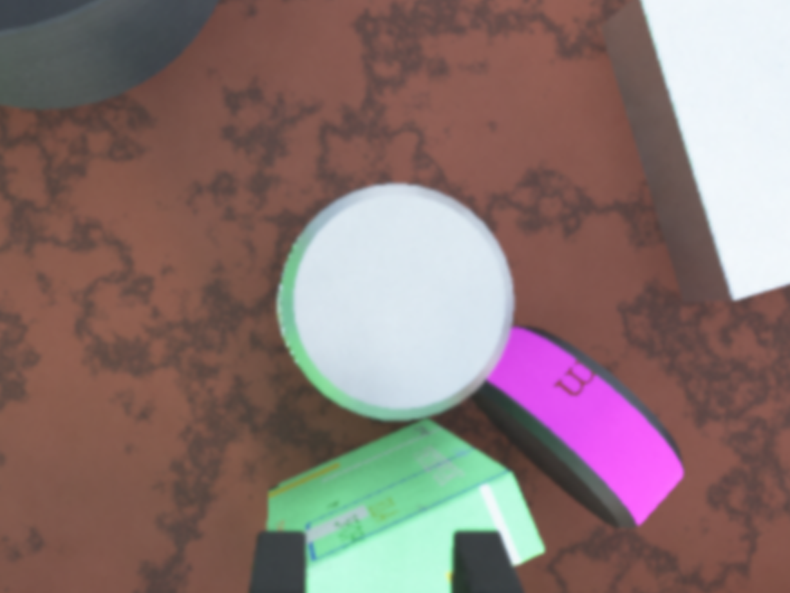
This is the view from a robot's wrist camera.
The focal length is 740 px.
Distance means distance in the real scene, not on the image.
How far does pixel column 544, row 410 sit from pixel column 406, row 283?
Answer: roughly 7.7 centimeters
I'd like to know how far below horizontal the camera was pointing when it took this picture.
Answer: roughly 80 degrees
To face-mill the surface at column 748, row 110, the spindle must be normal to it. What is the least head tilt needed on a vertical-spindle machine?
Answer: roughly 0 degrees
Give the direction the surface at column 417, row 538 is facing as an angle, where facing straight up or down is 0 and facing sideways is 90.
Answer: roughly 0 degrees
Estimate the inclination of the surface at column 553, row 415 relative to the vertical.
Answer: roughly 61 degrees
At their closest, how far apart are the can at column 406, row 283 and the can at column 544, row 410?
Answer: roughly 1.2 centimeters
